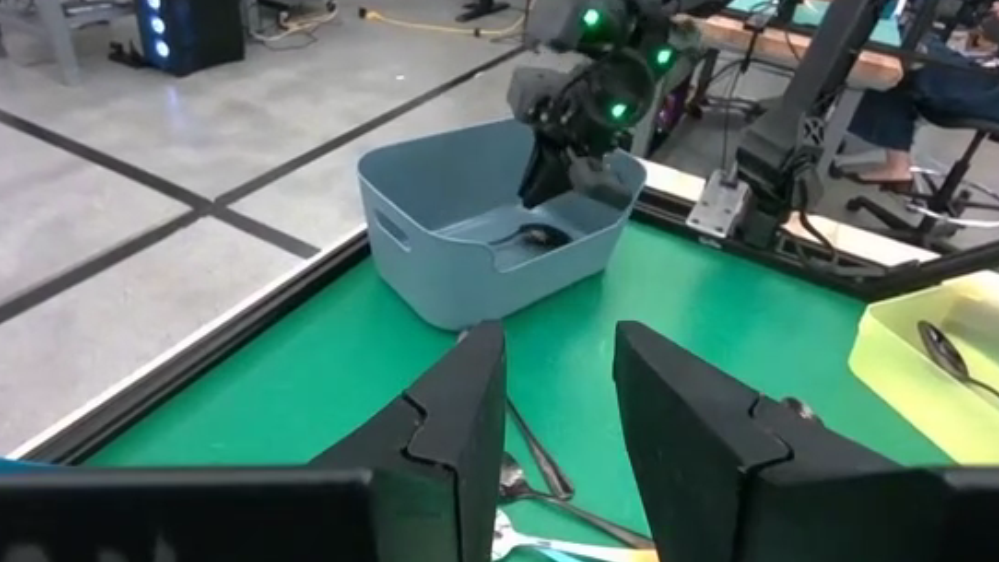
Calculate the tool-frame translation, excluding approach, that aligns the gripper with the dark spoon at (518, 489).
0.1 inches left, 9.9 inches down.
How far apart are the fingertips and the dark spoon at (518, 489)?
13.6 inches.
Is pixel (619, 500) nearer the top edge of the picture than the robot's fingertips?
No.
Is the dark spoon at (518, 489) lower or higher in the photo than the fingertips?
Lower.
